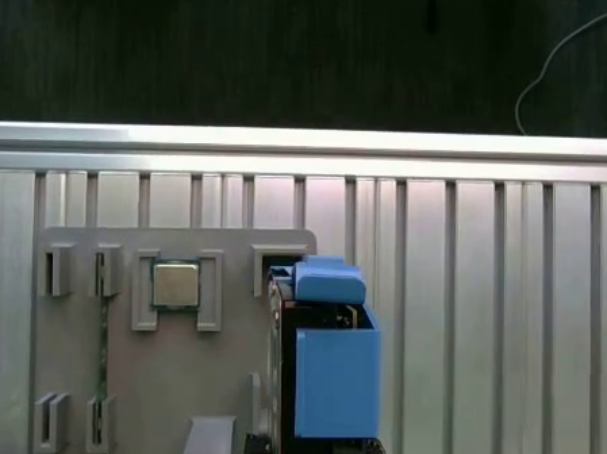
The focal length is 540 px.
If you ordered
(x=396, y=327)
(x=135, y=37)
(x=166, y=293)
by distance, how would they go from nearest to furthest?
(x=166, y=293)
(x=396, y=327)
(x=135, y=37)

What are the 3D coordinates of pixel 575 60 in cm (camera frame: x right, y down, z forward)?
(65.0, -40.0, 130.1)

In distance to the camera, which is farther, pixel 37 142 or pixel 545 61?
pixel 545 61

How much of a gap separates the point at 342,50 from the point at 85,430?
3.492 ft

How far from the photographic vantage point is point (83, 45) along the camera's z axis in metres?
1.213

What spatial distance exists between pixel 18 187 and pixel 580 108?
1284mm

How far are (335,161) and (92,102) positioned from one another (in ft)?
3.188

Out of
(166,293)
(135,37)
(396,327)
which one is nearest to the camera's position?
(166,293)

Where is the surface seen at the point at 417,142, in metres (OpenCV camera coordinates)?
(0.089, -0.066, 0.424)

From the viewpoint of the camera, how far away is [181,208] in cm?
40.4

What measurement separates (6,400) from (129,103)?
94.3 cm

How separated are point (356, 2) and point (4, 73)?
32.86 inches

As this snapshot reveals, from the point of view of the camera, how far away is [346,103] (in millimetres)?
1248

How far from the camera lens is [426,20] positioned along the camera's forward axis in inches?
50.05

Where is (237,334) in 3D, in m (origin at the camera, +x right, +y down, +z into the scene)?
(-0.050, 0.080, 0.399)

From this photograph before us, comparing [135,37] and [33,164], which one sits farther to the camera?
[135,37]

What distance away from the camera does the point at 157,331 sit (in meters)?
0.392

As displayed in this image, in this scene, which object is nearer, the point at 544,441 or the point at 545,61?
the point at 544,441

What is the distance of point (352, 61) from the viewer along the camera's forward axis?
49.33 inches

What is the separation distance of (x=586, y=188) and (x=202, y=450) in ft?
1.159

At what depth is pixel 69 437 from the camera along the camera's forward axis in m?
0.381

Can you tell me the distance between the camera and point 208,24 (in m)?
1.233

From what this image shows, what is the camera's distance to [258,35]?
4.067ft
